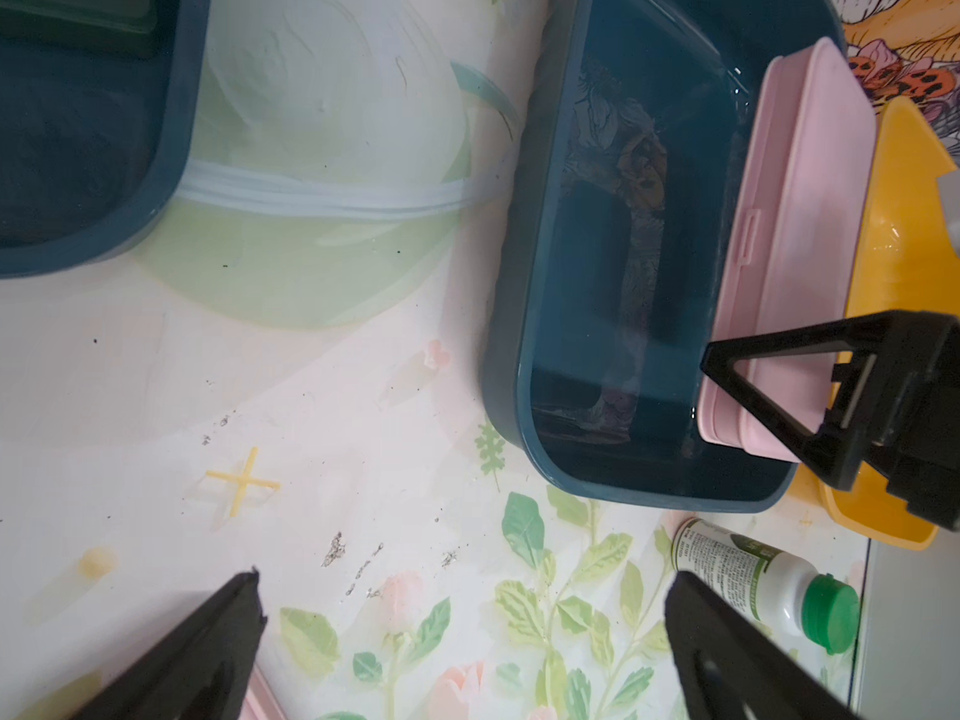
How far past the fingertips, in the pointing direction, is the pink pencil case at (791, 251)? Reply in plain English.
For the fingertips to be even with the pink pencil case at (791, 251), the arm must advance 16.7 cm.

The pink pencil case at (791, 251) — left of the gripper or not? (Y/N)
N

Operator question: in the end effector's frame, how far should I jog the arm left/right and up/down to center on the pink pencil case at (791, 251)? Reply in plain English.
Aligning the claw with the pink pencil case at (791, 251) in the end effector's frame takes 17.7 cm to the right and 3.4 cm up.

